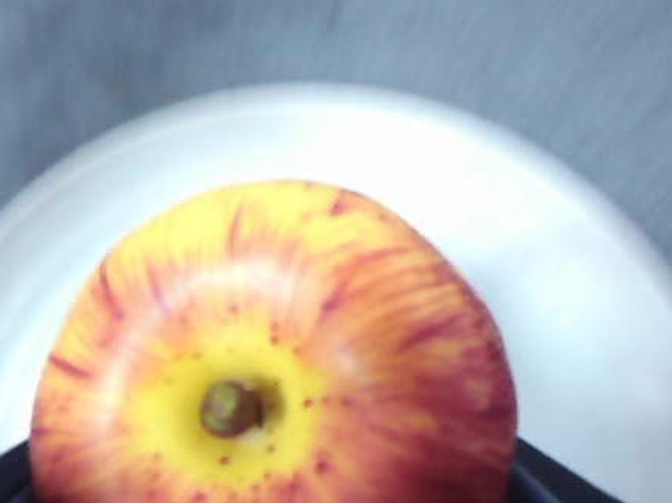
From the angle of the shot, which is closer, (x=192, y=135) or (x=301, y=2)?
(x=192, y=135)

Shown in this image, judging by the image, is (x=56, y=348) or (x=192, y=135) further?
(x=192, y=135)

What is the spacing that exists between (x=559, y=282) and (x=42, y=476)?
0.14 metres

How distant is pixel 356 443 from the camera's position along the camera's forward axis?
8.6 cm

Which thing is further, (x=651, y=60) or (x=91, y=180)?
(x=651, y=60)

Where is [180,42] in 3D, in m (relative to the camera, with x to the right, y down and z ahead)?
(-0.052, -0.070, 0.232)

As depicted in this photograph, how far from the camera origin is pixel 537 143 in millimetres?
221

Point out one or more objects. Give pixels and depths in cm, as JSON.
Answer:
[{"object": "apple", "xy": [270, 413], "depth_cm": 8.8}, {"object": "plate", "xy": [616, 275], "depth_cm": 18.5}]

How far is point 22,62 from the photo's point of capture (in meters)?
0.23

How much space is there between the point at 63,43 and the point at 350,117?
0.342ft

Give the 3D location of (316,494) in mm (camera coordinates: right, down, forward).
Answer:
(-2, 30, 84)

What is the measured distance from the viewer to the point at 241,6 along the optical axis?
0.780 ft

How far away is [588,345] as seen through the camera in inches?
7.23

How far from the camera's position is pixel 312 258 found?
0.301 feet

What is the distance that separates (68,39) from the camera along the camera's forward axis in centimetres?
23.1

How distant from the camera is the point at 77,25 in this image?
233 millimetres

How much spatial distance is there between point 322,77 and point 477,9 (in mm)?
58

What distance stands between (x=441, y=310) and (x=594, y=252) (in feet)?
0.36
